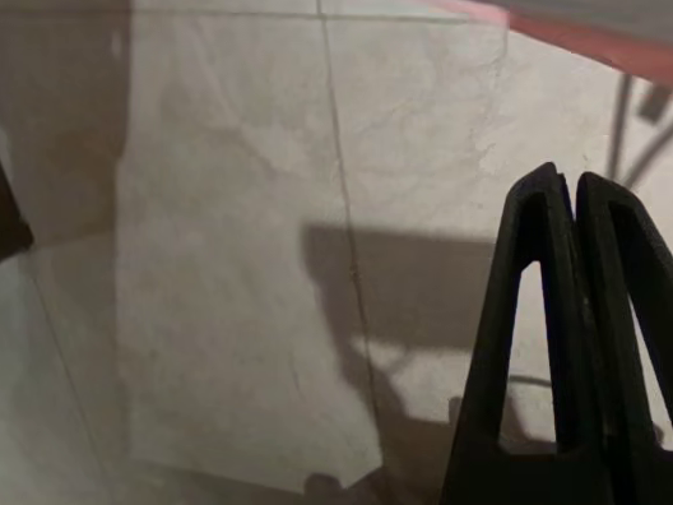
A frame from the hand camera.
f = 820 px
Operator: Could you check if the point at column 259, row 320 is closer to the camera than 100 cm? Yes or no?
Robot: Yes.
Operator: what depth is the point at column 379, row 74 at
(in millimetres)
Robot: 494 mm.
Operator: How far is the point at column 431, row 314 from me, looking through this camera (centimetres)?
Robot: 56.2 cm.
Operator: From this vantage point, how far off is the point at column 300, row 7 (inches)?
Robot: 19.7 in.
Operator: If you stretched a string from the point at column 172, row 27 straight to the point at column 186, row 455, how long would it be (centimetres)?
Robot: 38.8 cm.
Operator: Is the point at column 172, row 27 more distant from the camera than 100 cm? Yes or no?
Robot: No.
